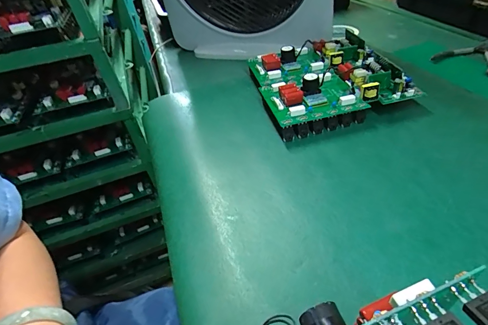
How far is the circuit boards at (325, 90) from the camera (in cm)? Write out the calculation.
Endpoints: (268, 114), (402, 70)
Physical span ≈ 24.3 cm
Apparent span = √((402 − 268)² + (114 − 70)²) = 141 px
Focal length ≈ 310 px
Distance = focal length × physical span / apparent span = 310 × 24.3 / 141 = 53.4 cm
